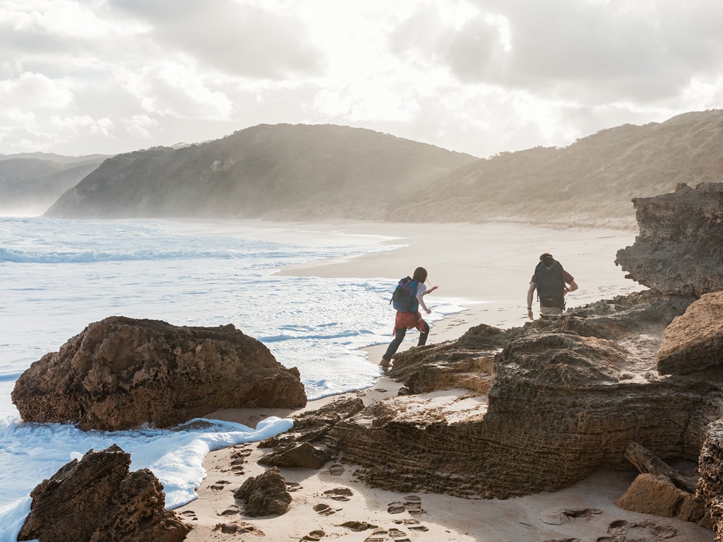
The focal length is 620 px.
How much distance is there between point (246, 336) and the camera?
5.91 m

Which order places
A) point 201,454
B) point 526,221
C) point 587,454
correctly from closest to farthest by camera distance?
point 587,454, point 201,454, point 526,221

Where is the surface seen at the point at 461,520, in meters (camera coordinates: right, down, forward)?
(0.52, 1.28, 3.21)

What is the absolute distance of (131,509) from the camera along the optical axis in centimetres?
308

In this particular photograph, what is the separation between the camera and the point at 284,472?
406 cm

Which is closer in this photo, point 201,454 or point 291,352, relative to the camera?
point 201,454

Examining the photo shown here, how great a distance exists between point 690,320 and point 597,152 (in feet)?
149

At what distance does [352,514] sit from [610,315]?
9.17ft

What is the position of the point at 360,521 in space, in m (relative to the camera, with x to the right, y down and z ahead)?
(0.00, 1.29, 3.21)

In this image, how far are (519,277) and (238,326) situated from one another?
23.1 feet

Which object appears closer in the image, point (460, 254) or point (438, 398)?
point (438, 398)

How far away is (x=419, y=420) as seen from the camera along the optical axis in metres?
4.02

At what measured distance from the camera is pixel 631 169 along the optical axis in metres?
38.5

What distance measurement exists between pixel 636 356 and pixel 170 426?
3630mm

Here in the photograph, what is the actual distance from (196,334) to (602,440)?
3.55 m

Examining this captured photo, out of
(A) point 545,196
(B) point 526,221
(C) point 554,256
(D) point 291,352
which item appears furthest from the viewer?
(A) point 545,196

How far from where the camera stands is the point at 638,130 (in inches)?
1871

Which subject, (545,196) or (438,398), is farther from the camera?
(545,196)

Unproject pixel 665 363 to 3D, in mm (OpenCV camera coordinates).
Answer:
(1758, 535, 3602)

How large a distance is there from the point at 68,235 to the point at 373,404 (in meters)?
38.4

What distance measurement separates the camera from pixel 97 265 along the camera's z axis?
22.8m

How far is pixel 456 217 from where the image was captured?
129 ft

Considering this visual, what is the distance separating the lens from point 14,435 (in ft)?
16.4
